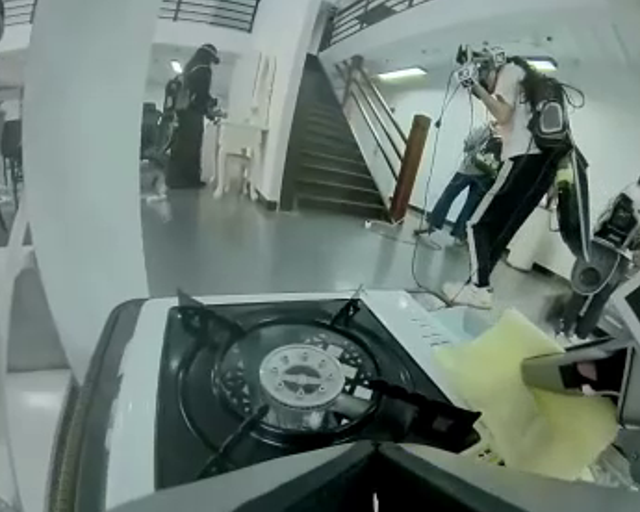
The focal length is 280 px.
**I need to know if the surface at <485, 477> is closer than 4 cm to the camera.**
No.

